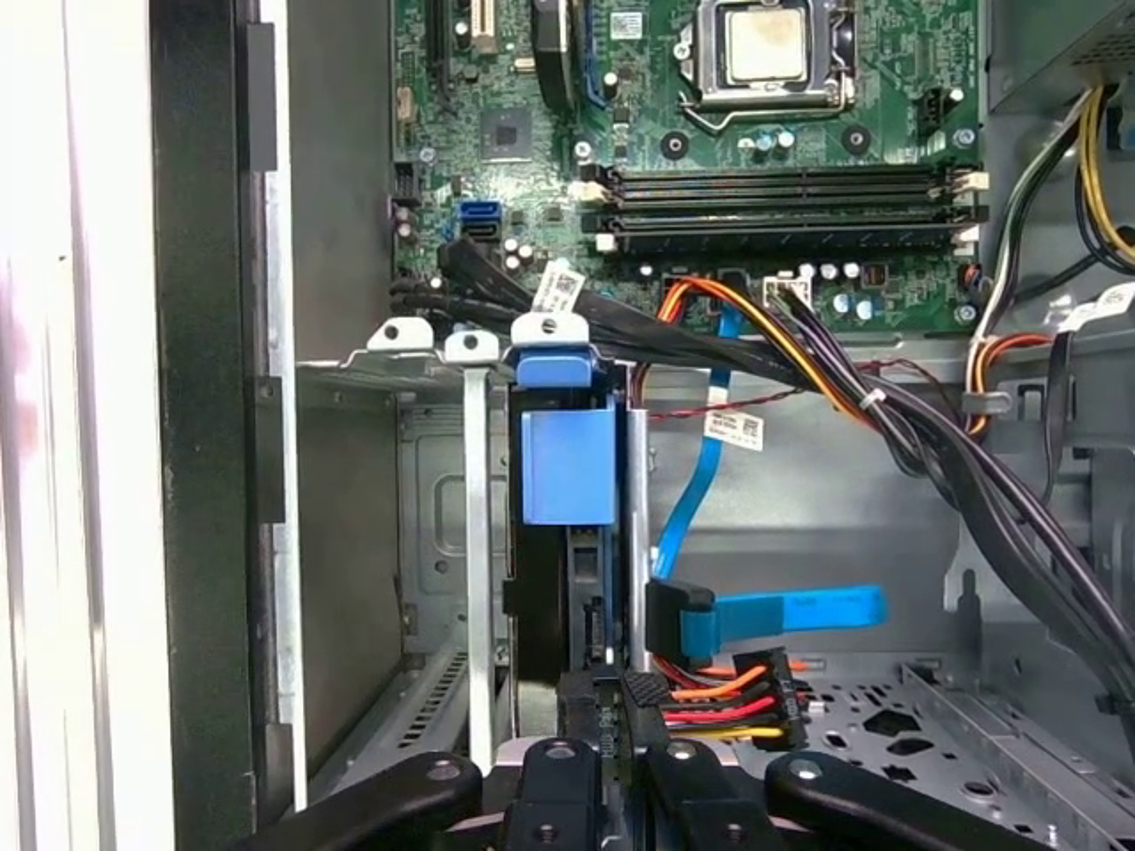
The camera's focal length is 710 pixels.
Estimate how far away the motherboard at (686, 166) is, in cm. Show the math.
Physical span ≈ 23.9 cm
Edges: (396, 166), (979, 166)
Span in the image = 979 - 396 = 583 px
Distance from the camera = focal length * physical span / span in the image = 710 * 23.9 / 583 = 29.1 cm
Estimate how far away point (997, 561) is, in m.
0.194
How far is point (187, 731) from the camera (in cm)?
14.9
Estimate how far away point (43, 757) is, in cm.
33.9
